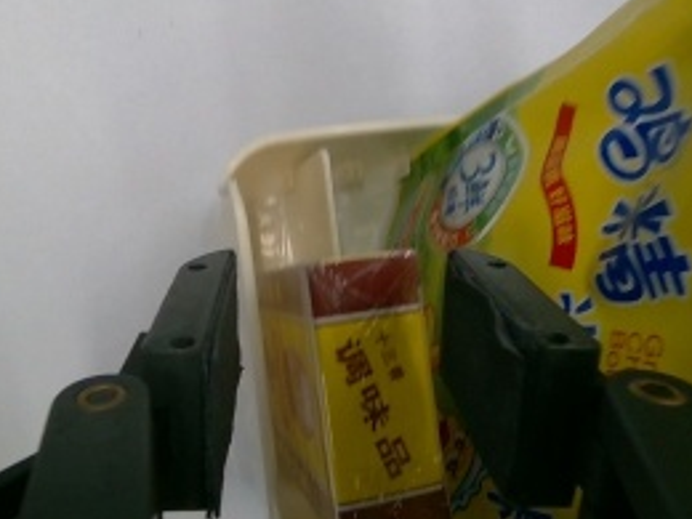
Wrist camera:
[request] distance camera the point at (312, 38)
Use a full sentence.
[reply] From the viewpoint of this photo, the point at (312, 38) is 247 mm away.
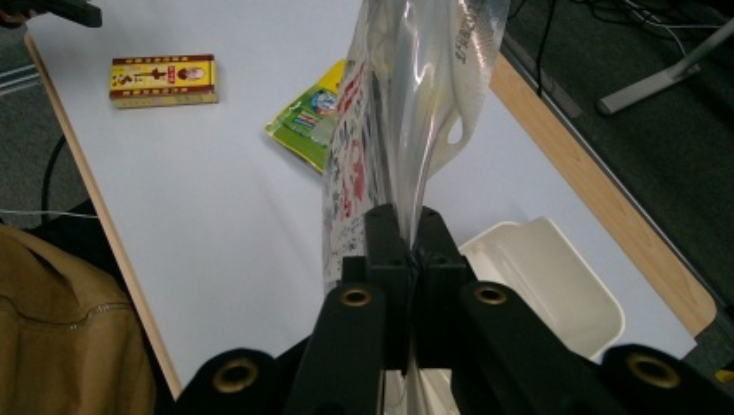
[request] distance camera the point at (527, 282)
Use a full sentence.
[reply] From the viewpoint of this photo, the point at (527, 282) is 428 mm away.
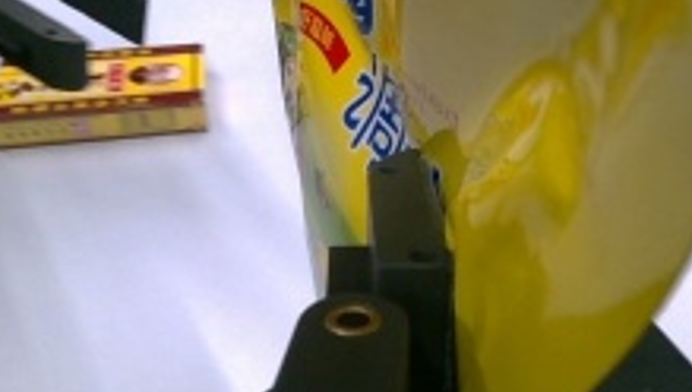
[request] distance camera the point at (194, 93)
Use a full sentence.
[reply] From the viewpoint of this photo, the point at (194, 93) is 399 mm away.
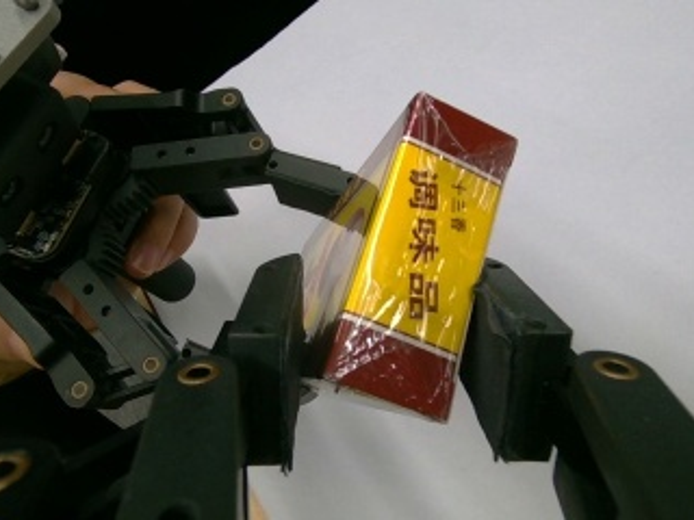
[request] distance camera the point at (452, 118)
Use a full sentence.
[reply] From the viewpoint of this photo, the point at (452, 118) is 109 mm away.
